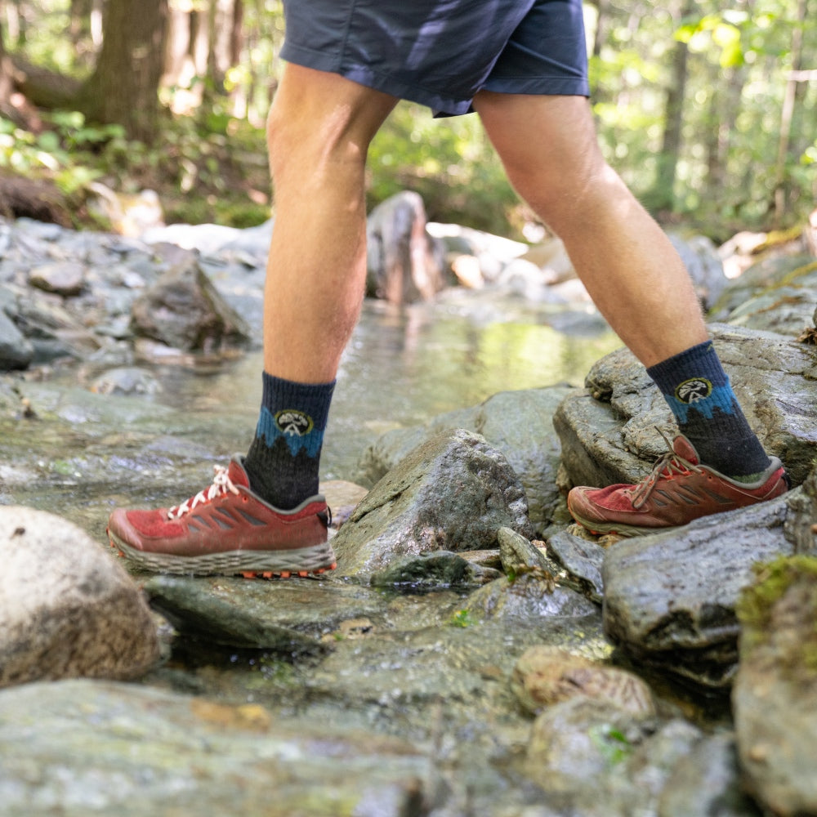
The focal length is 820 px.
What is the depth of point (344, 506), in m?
3.221
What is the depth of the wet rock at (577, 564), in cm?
200.4
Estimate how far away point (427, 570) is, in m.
2.064
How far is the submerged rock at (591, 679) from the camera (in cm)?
139.1
